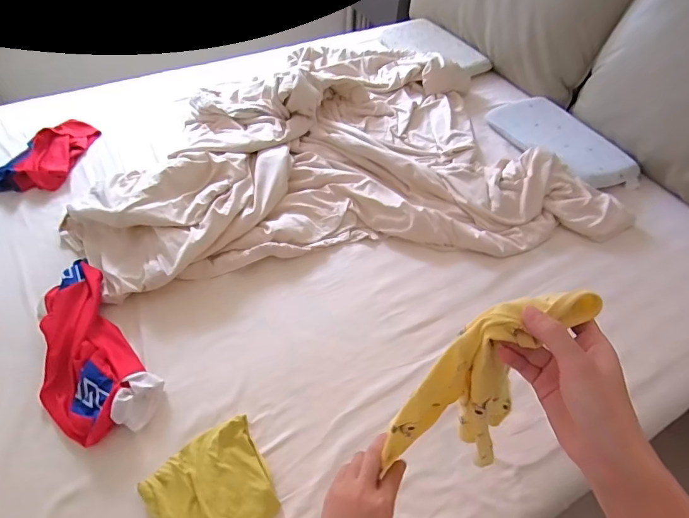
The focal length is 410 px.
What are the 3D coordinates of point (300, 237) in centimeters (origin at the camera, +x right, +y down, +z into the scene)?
(-11.5, -5.5, 106.9)

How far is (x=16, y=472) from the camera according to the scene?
2.386ft

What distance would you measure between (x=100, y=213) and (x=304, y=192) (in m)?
0.51

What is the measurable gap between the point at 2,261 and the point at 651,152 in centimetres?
188.4

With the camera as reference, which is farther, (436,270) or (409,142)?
(409,142)

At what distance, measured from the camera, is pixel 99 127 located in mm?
1359

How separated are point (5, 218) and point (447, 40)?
1.73 m

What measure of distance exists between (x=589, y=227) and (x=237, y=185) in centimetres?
97.2

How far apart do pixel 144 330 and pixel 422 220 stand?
72.4cm

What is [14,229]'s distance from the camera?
3.541 ft

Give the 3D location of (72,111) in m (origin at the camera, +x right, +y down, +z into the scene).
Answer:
(-0.958, -0.519, 1.435)

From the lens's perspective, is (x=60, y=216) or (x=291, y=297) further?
(x=60, y=216)

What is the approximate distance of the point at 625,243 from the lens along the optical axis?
46.43 inches

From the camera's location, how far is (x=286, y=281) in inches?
38.96

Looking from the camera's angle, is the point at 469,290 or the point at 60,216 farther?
the point at 60,216

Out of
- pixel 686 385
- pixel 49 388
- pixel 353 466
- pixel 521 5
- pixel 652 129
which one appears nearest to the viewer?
pixel 353 466

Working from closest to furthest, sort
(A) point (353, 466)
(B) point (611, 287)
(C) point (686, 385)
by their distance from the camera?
1. (A) point (353, 466)
2. (C) point (686, 385)
3. (B) point (611, 287)

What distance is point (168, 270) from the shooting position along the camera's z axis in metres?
0.95

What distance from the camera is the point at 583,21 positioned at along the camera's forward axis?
4.365 ft

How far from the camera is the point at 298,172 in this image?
46.66 inches

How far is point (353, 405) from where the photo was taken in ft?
2.72

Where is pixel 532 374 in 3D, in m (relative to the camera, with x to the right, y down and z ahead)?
(0.161, 0.098, 0.349)

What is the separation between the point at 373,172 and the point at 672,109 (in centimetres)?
89.4
